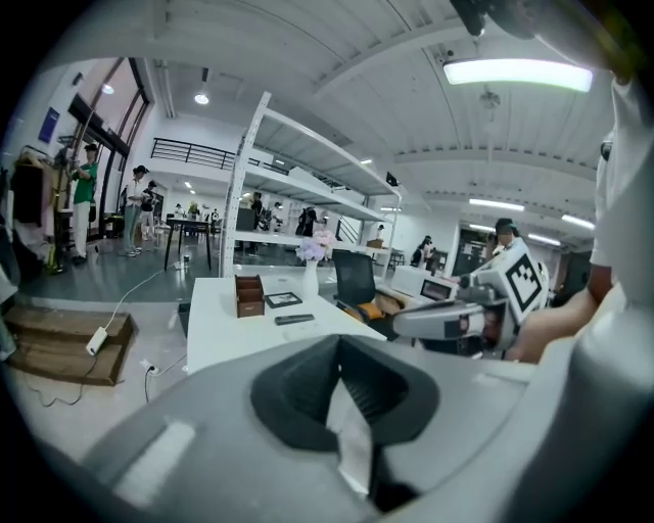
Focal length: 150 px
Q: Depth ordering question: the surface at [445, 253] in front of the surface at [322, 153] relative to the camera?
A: No.
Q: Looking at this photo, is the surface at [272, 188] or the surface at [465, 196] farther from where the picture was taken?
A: The surface at [465, 196].
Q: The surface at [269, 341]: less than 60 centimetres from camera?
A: Yes.
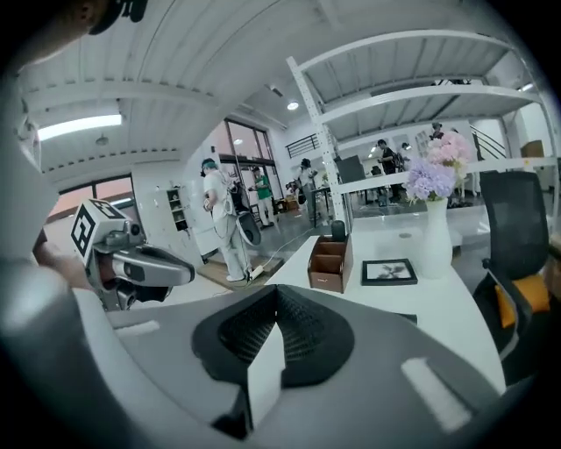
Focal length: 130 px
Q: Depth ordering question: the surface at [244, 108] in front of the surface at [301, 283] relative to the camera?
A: No.
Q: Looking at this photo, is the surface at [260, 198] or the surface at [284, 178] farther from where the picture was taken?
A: The surface at [284, 178].
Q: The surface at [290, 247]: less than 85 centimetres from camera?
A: No.
